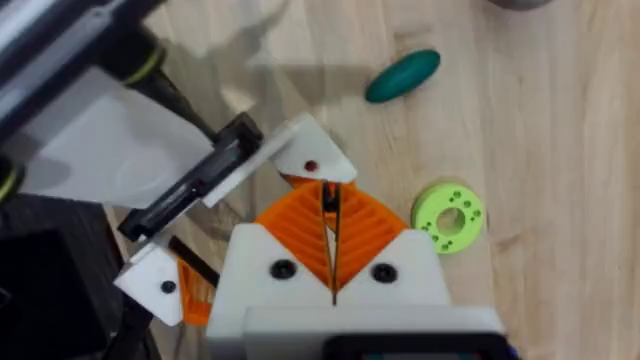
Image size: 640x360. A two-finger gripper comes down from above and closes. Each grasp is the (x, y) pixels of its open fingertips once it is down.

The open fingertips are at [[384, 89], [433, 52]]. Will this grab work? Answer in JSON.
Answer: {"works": false, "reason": "finger_hits_object"}

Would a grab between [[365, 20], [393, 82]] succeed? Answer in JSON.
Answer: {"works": false, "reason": "finger_hits_object"}

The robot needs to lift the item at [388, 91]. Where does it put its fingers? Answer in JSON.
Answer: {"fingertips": [[388, 53], [410, 97]]}

